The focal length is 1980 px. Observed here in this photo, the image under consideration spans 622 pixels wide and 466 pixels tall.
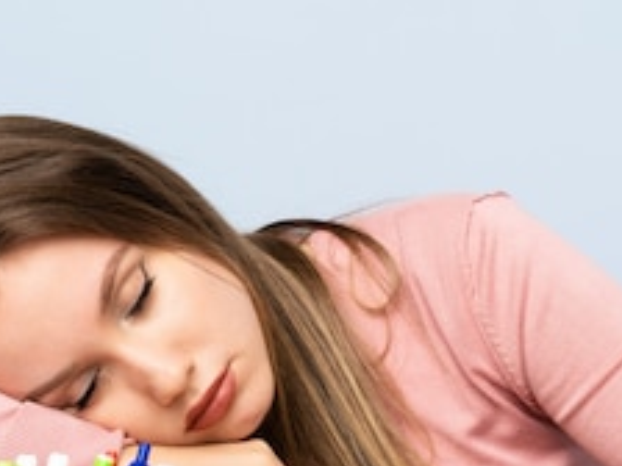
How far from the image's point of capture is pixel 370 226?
5.31 ft

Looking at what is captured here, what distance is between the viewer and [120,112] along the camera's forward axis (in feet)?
8.04

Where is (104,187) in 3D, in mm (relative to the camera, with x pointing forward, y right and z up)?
(1393, -145, 32)

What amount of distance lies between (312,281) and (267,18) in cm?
94

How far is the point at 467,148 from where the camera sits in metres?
2.44

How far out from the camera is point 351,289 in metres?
1.58

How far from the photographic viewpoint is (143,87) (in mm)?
2446

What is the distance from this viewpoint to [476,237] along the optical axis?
5.02 ft

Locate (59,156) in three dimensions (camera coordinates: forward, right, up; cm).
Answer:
(140, -18, 5)

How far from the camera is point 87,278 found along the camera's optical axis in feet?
4.42

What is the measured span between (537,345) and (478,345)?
71 mm

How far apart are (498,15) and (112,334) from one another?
1.19 metres

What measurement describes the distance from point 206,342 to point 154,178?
5.5 inches

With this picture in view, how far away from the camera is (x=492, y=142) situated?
7.99ft

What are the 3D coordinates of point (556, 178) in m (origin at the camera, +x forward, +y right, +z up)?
(2.44, 0.30, 0.07)

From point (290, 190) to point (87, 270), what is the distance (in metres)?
1.11

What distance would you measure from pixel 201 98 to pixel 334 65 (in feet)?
0.55

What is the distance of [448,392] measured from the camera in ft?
5.17
